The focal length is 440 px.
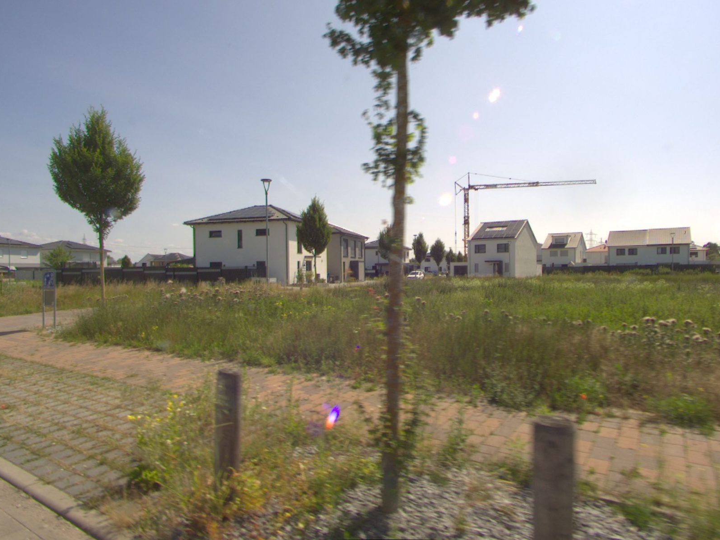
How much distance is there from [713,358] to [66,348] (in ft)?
35.5

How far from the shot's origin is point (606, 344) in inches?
212

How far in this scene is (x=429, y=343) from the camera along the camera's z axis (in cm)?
619

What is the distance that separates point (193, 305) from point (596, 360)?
8255 mm

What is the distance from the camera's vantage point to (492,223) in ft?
238

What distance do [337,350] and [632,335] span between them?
4249 millimetres

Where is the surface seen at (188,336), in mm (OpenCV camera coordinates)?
(-3248, 1230, 8608)

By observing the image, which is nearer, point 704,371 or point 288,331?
point 704,371

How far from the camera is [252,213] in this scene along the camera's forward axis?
1749 inches

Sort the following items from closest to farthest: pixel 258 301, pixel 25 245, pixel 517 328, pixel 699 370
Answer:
pixel 699 370 < pixel 517 328 < pixel 258 301 < pixel 25 245

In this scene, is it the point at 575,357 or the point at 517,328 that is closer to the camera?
the point at 575,357

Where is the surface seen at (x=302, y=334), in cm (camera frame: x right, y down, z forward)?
(-93, 102, 733)

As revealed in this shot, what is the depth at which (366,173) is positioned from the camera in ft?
7.92

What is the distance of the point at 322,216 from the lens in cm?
2752

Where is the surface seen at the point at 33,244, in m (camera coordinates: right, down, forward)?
(-55.39, -4.14, 79.01)

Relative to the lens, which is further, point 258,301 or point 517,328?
point 258,301

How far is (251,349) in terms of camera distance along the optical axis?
7438mm

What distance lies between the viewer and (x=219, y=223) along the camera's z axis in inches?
1764

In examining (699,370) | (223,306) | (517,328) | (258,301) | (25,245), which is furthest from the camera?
(25,245)

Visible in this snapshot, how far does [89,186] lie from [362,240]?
171 ft

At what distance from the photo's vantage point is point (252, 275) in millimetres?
40486

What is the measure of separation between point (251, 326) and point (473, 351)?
3867mm

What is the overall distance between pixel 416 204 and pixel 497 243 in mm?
67556
